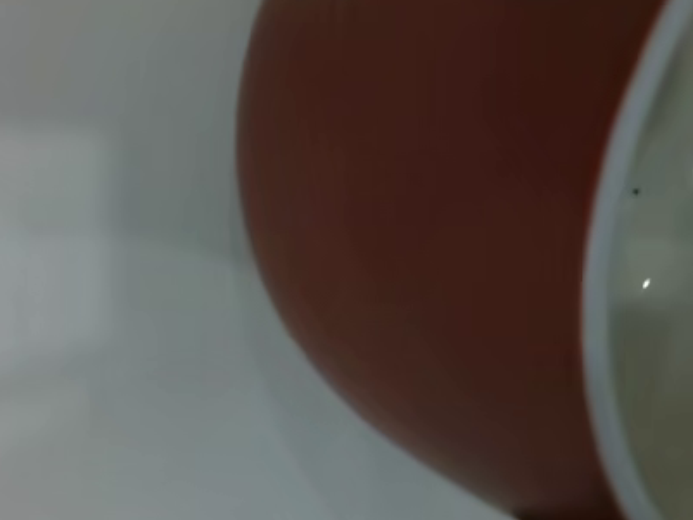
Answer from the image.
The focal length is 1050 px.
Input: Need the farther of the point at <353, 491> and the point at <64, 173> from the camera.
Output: The point at <353, 491>
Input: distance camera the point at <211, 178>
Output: ~15.4 cm
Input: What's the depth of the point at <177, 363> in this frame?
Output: ~15.8 cm
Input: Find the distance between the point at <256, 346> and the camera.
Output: ~16.2 cm
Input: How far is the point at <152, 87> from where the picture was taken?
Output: ~14.8 cm
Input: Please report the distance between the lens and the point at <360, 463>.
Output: ~17.3 cm
